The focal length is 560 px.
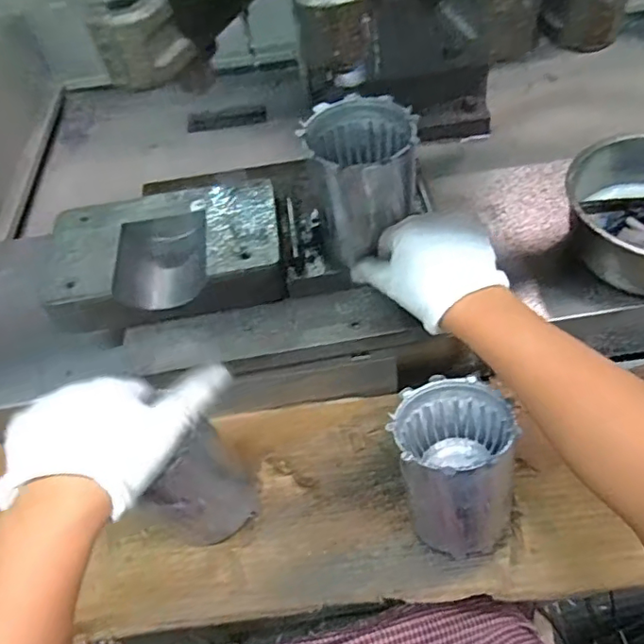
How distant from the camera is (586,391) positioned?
0.338m

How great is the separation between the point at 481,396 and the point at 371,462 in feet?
0.470

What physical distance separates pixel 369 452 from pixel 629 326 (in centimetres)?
30.0

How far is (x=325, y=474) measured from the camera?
518 mm

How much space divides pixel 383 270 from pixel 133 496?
0.860 feet

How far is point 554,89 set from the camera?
100.4 centimetres

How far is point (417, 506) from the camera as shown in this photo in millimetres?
434

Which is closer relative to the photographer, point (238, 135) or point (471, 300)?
point (471, 300)

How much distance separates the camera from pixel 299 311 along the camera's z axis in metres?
0.528

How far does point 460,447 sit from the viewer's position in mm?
454

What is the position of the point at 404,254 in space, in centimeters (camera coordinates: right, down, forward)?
(6.8, -5.2, 44.8)

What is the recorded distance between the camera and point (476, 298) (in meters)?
0.415

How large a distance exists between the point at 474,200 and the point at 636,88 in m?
0.532

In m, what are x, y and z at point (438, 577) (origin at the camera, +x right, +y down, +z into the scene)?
(0.099, 0.215, 0.438)

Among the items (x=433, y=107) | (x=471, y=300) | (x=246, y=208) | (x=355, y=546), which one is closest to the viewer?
(x=471, y=300)

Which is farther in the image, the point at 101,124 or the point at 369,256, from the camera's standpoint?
the point at 101,124

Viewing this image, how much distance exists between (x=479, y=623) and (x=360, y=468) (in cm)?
23.8

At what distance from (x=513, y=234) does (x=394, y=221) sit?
0.209 meters

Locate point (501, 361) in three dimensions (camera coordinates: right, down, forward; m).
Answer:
(0.132, 0.029, 0.390)

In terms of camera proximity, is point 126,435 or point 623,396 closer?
point 623,396

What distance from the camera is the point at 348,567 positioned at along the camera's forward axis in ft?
1.495

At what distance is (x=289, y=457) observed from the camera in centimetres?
53.2

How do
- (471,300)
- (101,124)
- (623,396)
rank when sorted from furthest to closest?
1. (101,124)
2. (471,300)
3. (623,396)
